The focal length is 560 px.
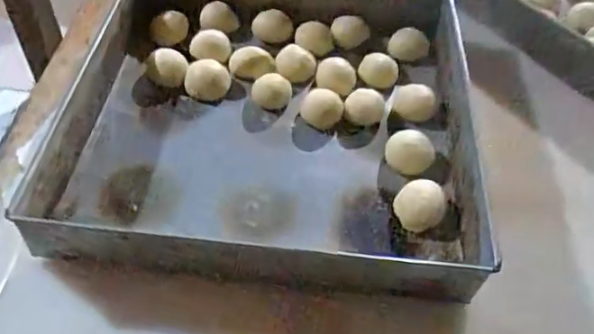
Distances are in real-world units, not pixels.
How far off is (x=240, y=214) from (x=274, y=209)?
1.38 inches

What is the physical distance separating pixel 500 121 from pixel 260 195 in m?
0.30

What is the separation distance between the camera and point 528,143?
650 millimetres

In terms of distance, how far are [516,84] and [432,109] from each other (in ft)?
0.67

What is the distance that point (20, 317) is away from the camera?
50.5cm

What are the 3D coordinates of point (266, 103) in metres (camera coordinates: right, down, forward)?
(-0.037, -0.077, 0.655)

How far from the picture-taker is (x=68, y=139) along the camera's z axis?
1.927 feet

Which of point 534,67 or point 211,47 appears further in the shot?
point 534,67

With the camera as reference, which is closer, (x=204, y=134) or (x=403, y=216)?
(x=403, y=216)

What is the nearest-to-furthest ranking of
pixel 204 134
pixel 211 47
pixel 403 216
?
pixel 403 216, pixel 204 134, pixel 211 47

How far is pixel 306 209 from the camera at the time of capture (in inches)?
22.43

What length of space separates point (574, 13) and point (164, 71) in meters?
0.57

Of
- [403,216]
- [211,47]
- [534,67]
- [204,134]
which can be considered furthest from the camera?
[534,67]

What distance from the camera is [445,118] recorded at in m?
0.64

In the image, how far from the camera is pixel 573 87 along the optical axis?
2.462 ft

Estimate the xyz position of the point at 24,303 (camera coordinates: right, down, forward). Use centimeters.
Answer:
(-25.0, 12.4, 51.0)

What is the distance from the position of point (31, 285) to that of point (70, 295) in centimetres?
4.0

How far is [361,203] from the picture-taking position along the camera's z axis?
0.58 metres

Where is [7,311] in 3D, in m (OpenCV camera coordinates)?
(-0.264, 0.130, 0.507)

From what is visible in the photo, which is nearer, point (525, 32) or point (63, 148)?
point (63, 148)

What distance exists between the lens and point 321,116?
64.4 cm

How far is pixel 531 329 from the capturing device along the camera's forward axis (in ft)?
1.73

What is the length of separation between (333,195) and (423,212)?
0.09m
